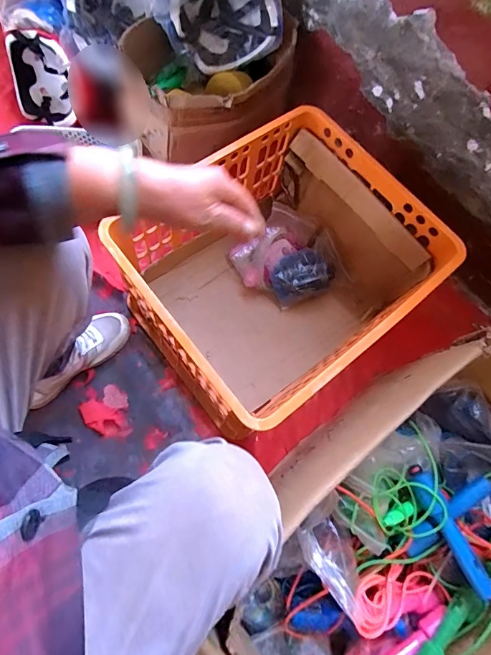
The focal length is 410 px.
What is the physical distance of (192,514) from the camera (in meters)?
0.333

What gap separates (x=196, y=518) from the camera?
332 mm

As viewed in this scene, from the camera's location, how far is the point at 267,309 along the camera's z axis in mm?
901

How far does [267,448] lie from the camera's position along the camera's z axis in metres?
0.813

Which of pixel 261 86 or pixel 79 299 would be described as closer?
pixel 79 299

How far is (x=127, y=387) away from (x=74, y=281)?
16.23 inches

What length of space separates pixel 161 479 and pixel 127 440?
446mm

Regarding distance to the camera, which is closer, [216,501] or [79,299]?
[216,501]

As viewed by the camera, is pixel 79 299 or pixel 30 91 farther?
pixel 30 91

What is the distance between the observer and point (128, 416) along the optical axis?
797 millimetres

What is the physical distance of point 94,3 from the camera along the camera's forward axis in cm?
80.1

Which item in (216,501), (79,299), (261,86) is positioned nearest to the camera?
(216,501)

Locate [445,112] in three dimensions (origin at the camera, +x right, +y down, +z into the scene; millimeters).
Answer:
(371, -403, 744)

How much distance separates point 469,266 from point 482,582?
685mm

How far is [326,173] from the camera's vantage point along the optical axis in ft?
2.561

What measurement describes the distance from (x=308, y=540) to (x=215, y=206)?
0.486 metres

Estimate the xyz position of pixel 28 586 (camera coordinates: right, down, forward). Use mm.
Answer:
(-126, 149, 243)

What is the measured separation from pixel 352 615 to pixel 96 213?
58.3 centimetres

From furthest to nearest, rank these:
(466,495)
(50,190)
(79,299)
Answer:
1. (466,495)
2. (79,299)
3. (50,190)

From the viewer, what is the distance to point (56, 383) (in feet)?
2.454

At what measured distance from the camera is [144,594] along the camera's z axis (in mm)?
317

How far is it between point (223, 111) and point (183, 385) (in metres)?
0.551

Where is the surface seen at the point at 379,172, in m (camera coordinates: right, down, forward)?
(0.237, -0.277, 0.713)
